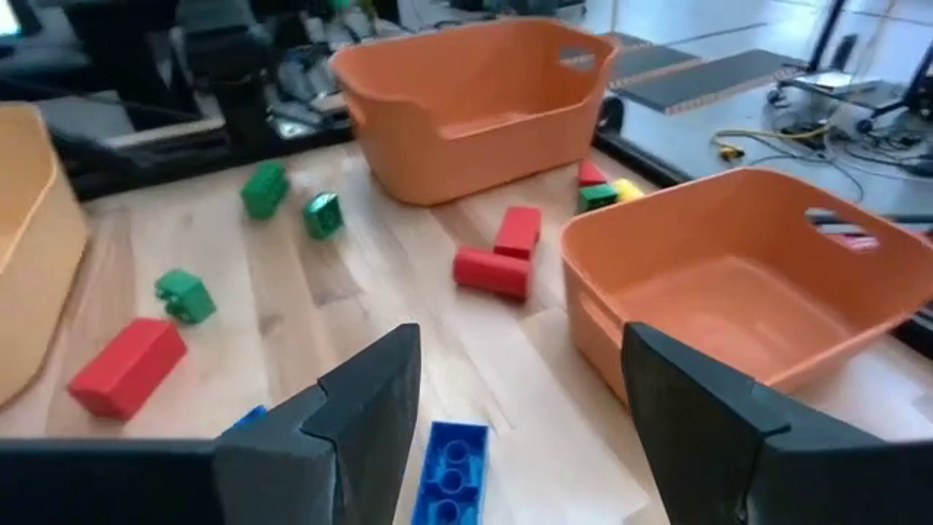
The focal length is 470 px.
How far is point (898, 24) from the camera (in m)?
3.401
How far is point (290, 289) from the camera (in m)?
0.392
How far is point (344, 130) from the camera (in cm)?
61.4
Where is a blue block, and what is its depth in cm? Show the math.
Location: (448, 470)
Edge pixels: (422, 471), (484, 478)
Size in pixels = sqrt((484 - 422)^2 + (478 - 471)^2) = 62 px
Actual size ≈ 3.3 cm
Distance = focal length * actual size / size in pixels = 470 * 3.3 / 62 = 25.0 cm
